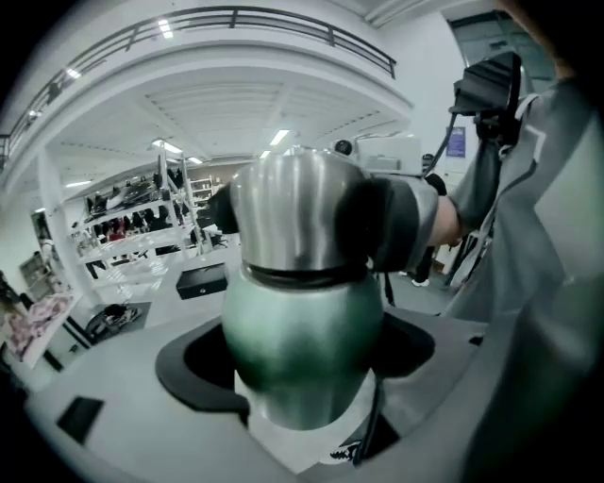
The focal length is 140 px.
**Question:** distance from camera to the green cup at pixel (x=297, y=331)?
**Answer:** Estimated at 3 inches.

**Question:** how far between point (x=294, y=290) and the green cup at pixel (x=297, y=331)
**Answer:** Looks like 1 inch.

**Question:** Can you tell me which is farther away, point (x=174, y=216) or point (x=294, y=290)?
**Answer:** Point (x=174, y=216) is further away.

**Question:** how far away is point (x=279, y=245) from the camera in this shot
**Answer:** Looks like 3 inches.

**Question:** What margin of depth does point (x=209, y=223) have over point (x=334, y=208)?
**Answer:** Close to 102 inches.

